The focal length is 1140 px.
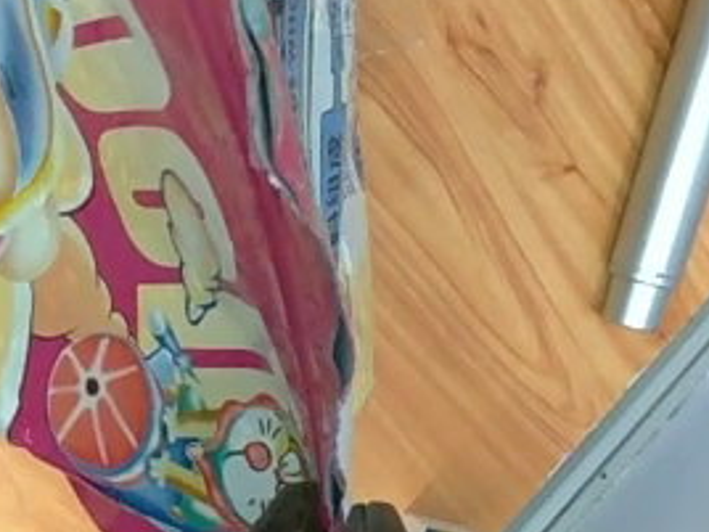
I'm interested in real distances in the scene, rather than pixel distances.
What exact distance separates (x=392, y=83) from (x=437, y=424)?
5.58 inches

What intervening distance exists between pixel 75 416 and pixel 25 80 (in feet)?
0.180

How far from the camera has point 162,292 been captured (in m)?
0.167

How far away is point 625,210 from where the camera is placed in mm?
496

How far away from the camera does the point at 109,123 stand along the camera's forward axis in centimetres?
16.0

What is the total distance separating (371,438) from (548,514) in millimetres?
112

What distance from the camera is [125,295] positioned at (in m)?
0.172

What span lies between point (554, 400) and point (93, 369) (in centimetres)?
34.8

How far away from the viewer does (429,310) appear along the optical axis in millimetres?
467

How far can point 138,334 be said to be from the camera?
173mm

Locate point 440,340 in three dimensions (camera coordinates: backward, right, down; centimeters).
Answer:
(-47.1, 3.6, 3.2)

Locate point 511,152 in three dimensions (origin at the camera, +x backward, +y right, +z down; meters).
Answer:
(-0.473, 0.065, -0.046)

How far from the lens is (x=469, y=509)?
490mm

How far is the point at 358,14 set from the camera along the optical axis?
1.431ft

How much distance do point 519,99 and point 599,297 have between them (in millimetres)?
97

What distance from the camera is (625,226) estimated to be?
491 millimetres

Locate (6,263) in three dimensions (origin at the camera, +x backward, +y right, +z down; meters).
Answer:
(-0.184, -0.056, 0.000)

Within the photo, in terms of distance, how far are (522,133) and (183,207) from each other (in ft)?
1.093
